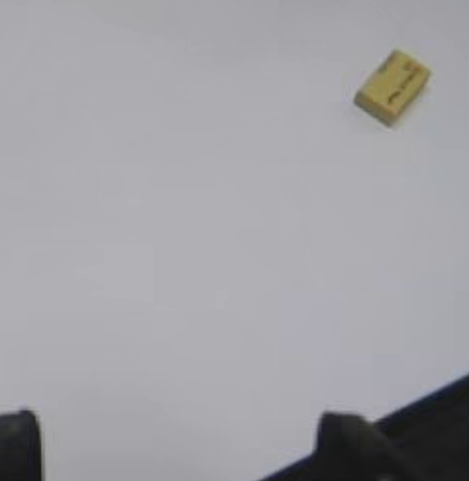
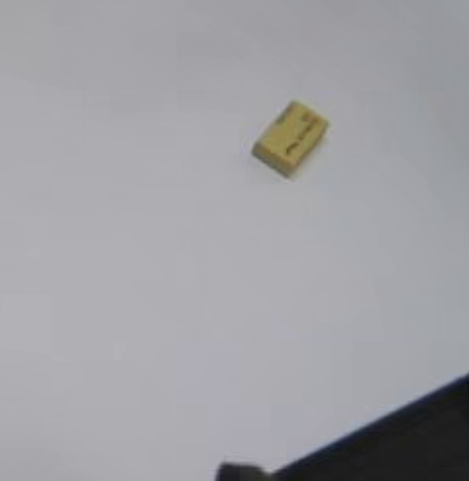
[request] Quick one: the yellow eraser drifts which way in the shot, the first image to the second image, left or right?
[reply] left
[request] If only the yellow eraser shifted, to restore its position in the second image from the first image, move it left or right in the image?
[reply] left
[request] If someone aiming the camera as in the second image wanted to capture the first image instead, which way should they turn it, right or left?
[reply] left
